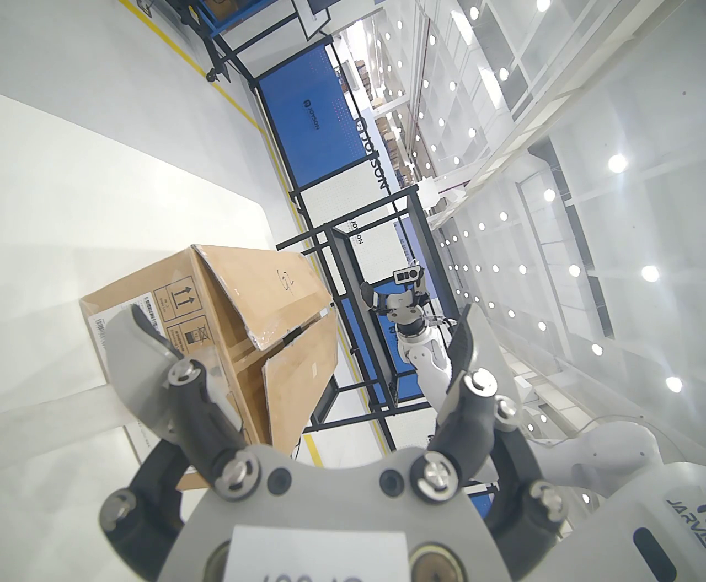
(1) The surface at (174, 383) — depth?
Solution: about 0.07 metres
(2) Find the distance between the surface at (579, 237) and the surface at (192, 25).
Solution: about 5.69 metres
(3) Tell me if the surface at (337, 463) is nearer to the camera than 5 metres. Yes or no?
Solution: yes
(4) The surface at (579, 237) is how far from the camera?
Solution: about 4.07 metres
(5) Estimate, in the real 3D scene, the distance from the surface at (175, 530) to the surface at (458, 254).
Solution: about 6.78 metres
(6) Does the surface at (192, 25) appear closer to the camera than the surface at (601, 357) in this picture? Yes or no?
Solution: yes
